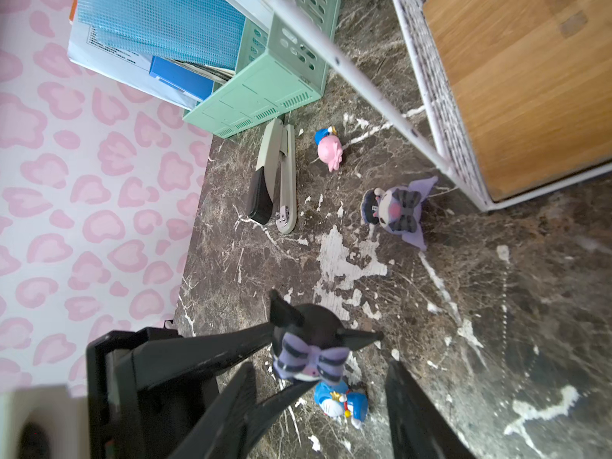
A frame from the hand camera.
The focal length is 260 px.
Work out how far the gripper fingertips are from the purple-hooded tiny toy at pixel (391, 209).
Around 13.8 centimetres to the purple-hooded tiny toy at pixel (391, 209).
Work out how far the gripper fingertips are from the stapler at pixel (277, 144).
Around 31.0 centimetres to the stapler at pixel (277, 144).
